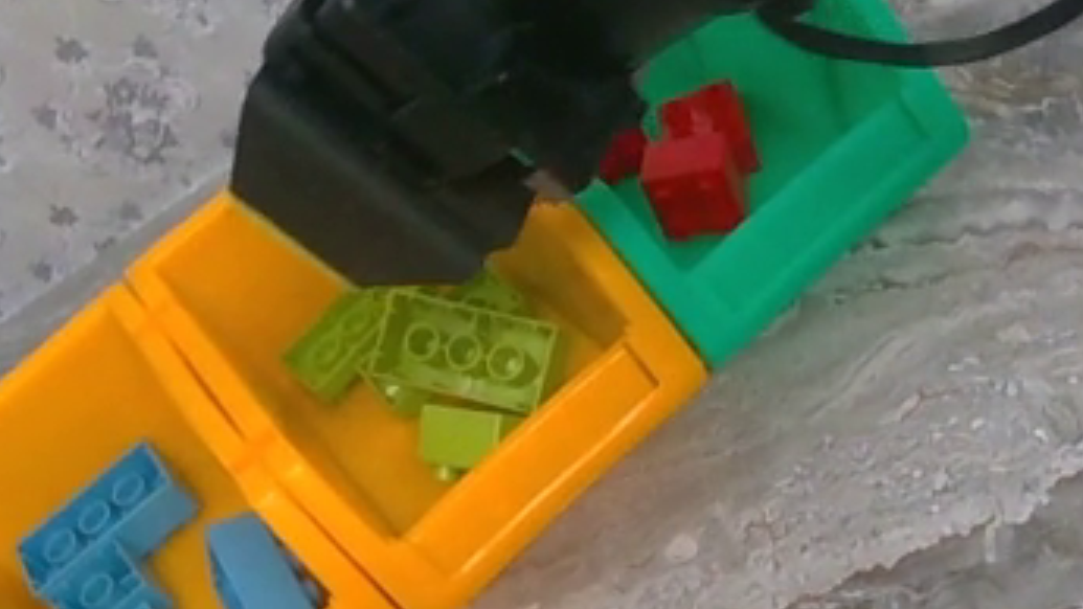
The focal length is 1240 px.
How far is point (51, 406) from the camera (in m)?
0.444
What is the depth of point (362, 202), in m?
0.260
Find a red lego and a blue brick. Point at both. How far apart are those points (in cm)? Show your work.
Red lego: pixel (692, 177), depth ~ 43.7 cm
Blue brick: pixel (133, 506), depth ~ 45.9 cm
Difference across the image ~ 23.9 cm
Depth difference = 45.9 - 43.7 = 2.2 cm
Straight-line distance = sqrt(difference across the image**2 + depth difference**2) = sqrt(23.9**2 + 2.2**2) = 24.0 cm
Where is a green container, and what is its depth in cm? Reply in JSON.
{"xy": [845, 145], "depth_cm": 40.0}
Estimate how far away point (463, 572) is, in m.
0.375
